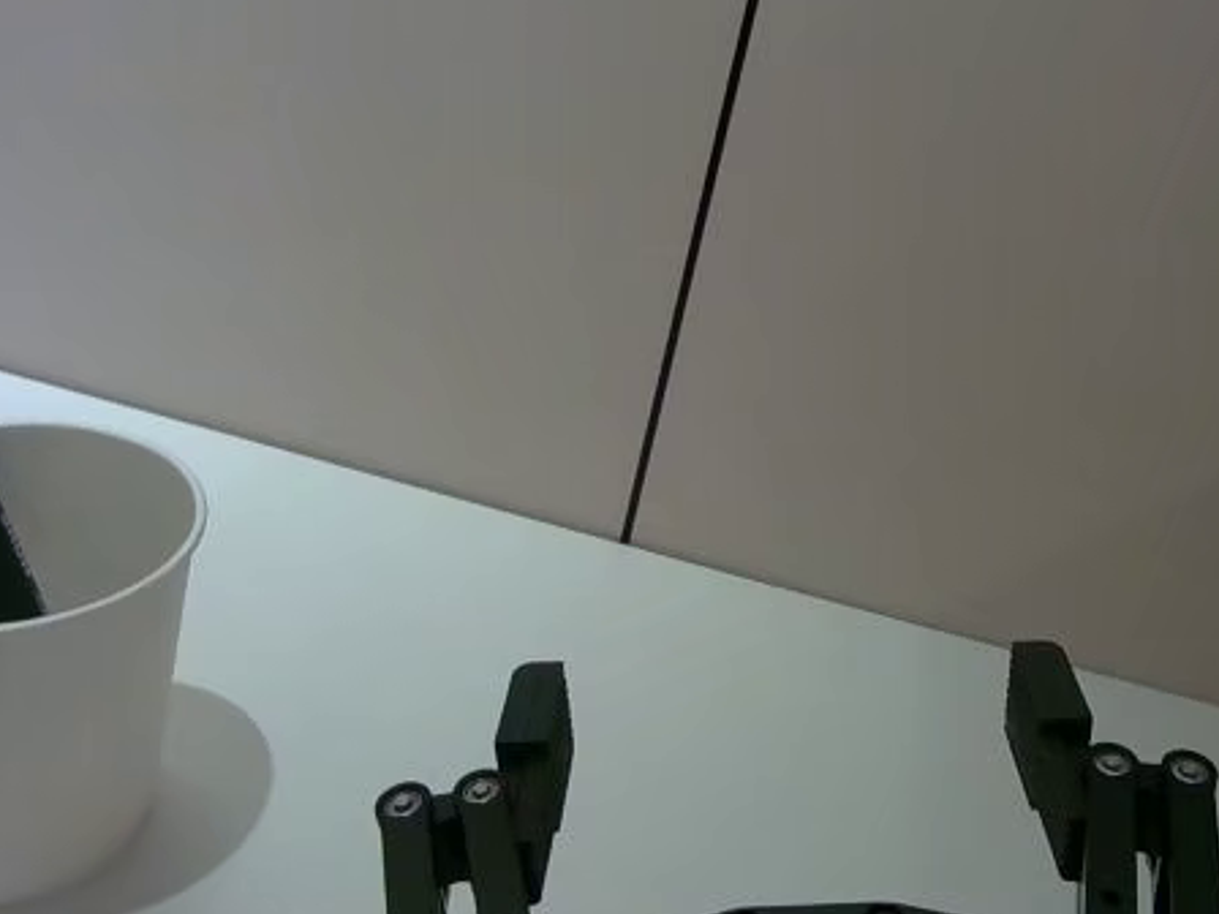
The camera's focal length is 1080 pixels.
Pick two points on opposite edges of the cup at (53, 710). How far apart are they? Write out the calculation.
Physical span ≈ 13.2 cm
Opposite edges: (53, 425), (53, 888)
Span in the image = 888 - 425 = 463 px
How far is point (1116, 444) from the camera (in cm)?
46.4
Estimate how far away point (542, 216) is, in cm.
45.1
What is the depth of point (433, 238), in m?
0.46
